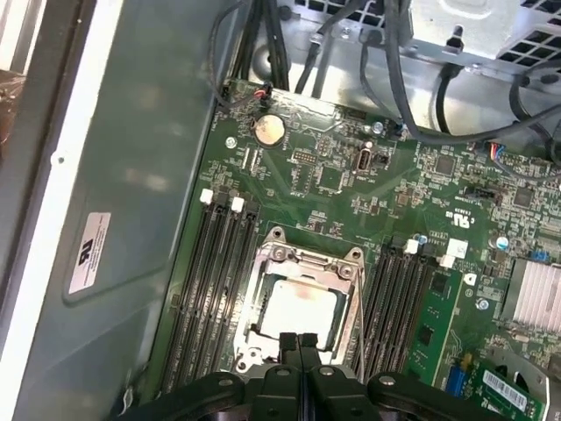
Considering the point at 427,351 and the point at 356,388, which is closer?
the point at 356,388

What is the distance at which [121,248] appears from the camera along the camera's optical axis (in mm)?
155

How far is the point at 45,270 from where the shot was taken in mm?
90

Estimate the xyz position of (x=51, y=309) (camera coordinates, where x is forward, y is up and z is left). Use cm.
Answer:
(11.2, -3.1, 7.4)

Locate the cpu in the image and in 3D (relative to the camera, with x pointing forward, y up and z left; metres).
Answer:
(297, 312), at (0.229, -0.065, -0.013)

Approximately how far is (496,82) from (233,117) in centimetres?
19.4

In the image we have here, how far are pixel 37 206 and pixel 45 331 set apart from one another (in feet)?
0.15

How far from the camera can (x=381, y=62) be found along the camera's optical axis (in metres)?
0.25

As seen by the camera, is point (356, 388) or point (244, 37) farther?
point (244, 37)

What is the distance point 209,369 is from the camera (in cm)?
23.5

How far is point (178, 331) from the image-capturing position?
23.6 centimetres

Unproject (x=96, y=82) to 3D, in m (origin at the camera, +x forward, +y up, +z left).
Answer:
(0.090, 0.035, 0.048)

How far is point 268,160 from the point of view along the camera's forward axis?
0.24 meters

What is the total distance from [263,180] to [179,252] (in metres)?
0.08

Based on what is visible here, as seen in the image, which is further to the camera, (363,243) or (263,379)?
(363,243)

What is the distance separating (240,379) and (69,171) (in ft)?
0.26

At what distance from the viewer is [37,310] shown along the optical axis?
0.294ft

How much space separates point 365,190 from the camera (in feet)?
0.78
